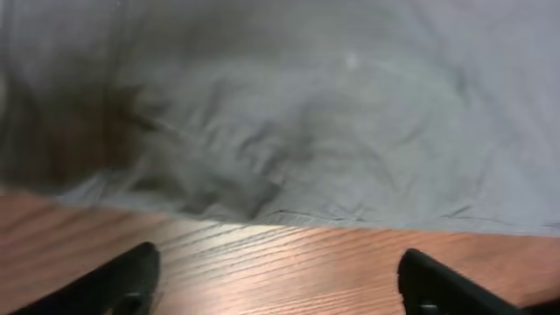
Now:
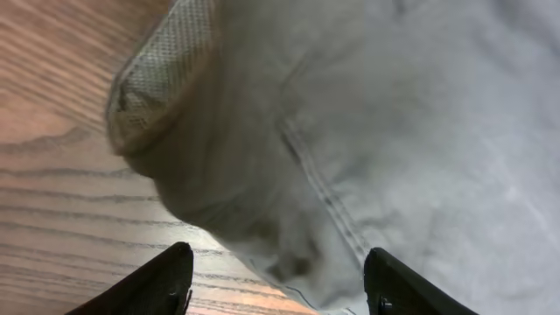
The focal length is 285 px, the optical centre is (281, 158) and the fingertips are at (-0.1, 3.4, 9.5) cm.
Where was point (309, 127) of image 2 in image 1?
[152, 103]
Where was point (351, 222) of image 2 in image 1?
[233, 149]
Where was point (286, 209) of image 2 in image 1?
[178, 164]
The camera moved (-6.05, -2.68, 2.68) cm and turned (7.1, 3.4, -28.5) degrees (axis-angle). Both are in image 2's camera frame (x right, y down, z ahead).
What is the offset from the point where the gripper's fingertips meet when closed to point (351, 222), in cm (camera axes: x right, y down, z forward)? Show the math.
Same point in image 1: (233, 149)
Lens distortion: small
Without the rotation = (233, 149) rotated by (-7.1, -3.4, 28.5) degrees = (218, 157)
Shift in x = 218 − 351 = -133 px
Pixels from centre = 218 − 281 = -63 px
Depth = (focal length × move right − pixels from centre × move ahead) / shift = (285 × (-6.05) − (-63) × 2.68) / (-133) = (-1724.25 − (-168.84)) / (-133) = -1555.41 / (-133) = 11.7 cm
Right of the camera = (x − centre x) × depth / focal length = (351 − 281) × 11.7 / 285 = 2.9 cm
Down from the camera = (y − centre y) × depth / focal length = (222 − 158) × 11.7 / 285 = 2.6 cm
From the fingertips = (right, down, depth) − fingertips = (2.9, 2.6, 11.7) − (-0.1, 3.4, 9.5) = (3.0, -0.8, 2.2) cm
Between the fingers? no
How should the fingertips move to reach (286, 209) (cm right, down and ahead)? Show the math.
Same point in image 1: (178, 164)
Lens distortion: small
Without the rotation = (178, 164) rotated by (-7.1, -3.4, 28.5) degrees = (160, 143)
Shift in x = 160 − 286 = -126 px
Pixels from centre = 160 − 281 = -121 px
Depth = (focal length × move right − pixels from centre × move ahead) / shift = (285 × (-6.05) − (-121) × 2.68) / (-126) = (-1724.25 − (-324.28)) / (-126) = -1399.97 / (-126) = 11.1 cm
Right of the camera = (x − centre x) × depth / focal length = (286 − 281) × 11.1 / 285 = 0.2 cm
Down from the camera = (y − centre y) × depth / focal length = (209 − 158) × 11.1 / 285 = 2.0 cm
From the fingertips = (right, down, depth) − fingertips = (0.2, 2.0, 11.1) − (-0.1, 3.4, 9.5) = (0.3, -1.4, 1.6) cm
Between the fingers? no
